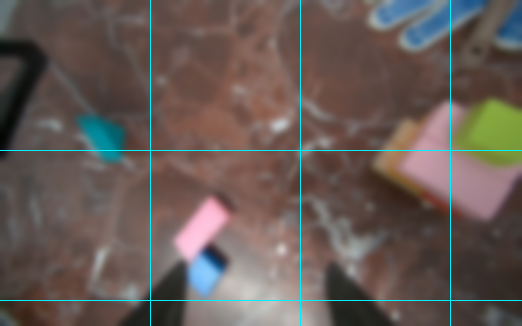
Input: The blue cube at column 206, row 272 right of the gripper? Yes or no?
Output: no
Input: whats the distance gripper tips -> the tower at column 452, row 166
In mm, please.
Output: Something like 155 millimetres.
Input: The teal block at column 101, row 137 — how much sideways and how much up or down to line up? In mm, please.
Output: Needs 186 millimetres left and 13 millimetres up to point at the teal block at column 101, row 137.
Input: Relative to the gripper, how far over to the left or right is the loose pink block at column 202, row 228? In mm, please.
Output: Estimate: 52 millimetres left.
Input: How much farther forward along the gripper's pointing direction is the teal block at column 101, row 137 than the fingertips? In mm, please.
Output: Looks like 157 millimetres.
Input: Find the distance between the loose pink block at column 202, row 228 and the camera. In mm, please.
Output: The loose pink block at column 202, row 228 sits about 193 millimetres away.
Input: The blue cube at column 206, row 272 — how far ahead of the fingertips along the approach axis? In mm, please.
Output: Roughly 58 millimetres ahead of the tips.
